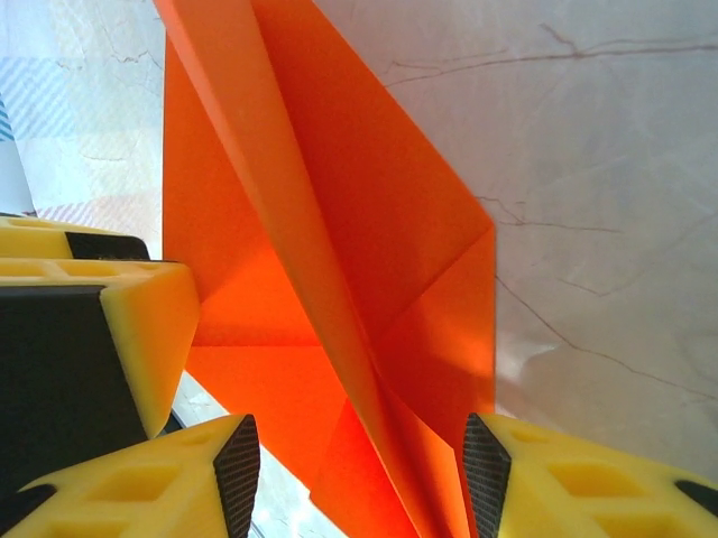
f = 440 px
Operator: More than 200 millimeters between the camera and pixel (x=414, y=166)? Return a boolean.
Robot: false
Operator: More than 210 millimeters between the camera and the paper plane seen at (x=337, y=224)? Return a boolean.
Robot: false
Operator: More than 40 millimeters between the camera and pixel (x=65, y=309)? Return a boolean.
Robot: true
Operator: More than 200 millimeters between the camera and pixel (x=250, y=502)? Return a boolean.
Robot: false
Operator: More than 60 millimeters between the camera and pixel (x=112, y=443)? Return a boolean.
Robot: true
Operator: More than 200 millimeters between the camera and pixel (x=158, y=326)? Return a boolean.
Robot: false
